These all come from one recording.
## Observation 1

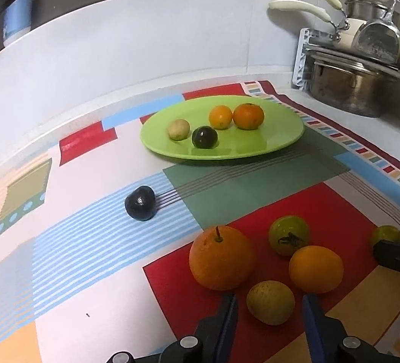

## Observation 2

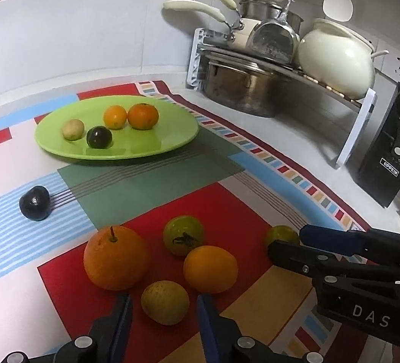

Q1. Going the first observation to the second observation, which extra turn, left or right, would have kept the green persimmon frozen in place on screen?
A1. Left.

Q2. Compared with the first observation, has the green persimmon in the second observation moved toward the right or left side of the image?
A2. Left.

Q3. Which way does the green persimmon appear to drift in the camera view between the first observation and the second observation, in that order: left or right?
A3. Left.

